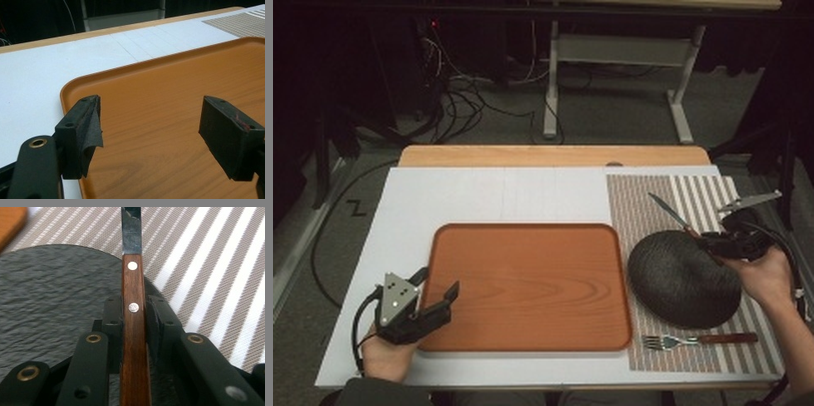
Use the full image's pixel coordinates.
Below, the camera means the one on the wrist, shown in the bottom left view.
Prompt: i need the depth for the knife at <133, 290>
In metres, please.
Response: 0.102 m

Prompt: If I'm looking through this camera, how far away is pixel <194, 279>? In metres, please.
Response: 0.182 m

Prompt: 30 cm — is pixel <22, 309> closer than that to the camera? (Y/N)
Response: Y

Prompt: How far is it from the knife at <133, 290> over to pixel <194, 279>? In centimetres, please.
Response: 10.2 cm

